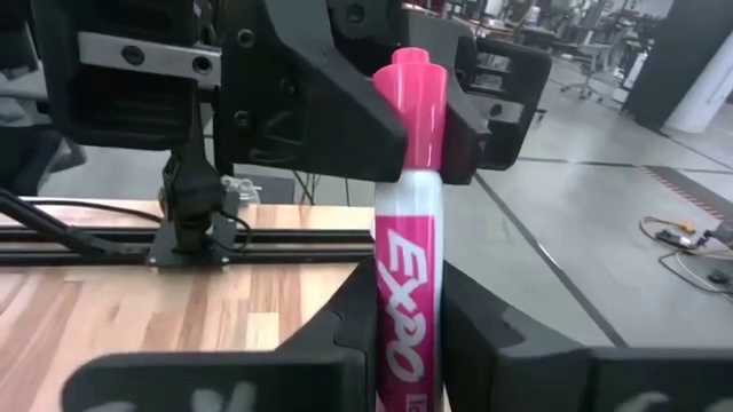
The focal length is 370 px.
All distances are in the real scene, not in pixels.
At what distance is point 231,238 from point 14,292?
29.4 centimetres

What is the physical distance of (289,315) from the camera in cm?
55.9

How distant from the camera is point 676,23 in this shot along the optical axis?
4.458m

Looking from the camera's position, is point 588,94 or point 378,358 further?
point 588,94

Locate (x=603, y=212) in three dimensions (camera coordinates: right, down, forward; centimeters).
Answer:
(184.4, 3.6, 288.5)

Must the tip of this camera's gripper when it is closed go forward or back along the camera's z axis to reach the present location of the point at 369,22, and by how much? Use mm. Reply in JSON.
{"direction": "forward", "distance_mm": 32}

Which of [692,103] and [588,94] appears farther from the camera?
[588,94]

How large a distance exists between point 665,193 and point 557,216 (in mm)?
1530

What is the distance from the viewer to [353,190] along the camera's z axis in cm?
252.0

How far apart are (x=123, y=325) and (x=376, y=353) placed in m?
0.555

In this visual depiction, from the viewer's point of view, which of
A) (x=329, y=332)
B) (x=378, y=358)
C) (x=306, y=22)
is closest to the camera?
(x=329, y=332)

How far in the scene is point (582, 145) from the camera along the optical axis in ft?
13.426

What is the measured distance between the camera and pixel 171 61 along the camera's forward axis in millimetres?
125

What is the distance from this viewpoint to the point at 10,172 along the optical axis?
1.154 metres

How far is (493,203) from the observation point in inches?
106.98

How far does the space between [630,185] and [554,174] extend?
744 mm

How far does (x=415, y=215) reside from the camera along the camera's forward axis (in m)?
0.086

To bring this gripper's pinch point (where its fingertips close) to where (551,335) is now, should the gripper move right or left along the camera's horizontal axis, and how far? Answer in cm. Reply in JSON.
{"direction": "right", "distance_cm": 2.1}

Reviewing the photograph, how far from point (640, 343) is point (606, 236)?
987 mm

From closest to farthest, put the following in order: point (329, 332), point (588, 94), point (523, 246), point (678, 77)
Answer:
1. point (329, 332)
2. point (523, 246)
3. point (678, 77)
4. point (588, 94)

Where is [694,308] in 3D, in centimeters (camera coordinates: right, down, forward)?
(187.3, 57.8, 210.3)

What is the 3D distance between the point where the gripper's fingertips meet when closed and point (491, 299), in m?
0.035

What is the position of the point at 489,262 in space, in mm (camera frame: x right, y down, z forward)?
(702, 317, 2134)

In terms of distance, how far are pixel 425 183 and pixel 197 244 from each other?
23.12 inches

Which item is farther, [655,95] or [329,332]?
[655,95]

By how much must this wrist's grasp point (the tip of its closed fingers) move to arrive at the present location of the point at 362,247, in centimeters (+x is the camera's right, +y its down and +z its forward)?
(-2.0, 5.6, 58.4)

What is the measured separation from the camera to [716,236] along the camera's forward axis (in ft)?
8.699
